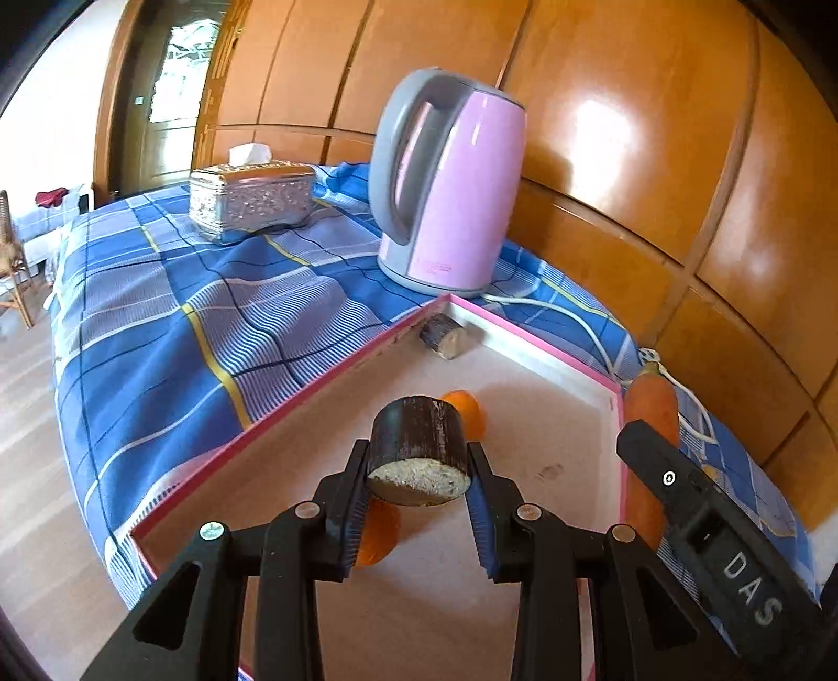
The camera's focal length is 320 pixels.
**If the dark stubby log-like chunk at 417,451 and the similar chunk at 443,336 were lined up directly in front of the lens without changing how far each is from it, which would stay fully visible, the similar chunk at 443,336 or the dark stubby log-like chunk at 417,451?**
the dark stubby log-like chunk

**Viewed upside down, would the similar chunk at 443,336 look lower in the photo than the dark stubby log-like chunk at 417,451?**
yes

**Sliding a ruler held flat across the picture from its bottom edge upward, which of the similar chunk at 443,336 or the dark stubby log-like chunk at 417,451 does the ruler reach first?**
the dark stubby log-like chunk

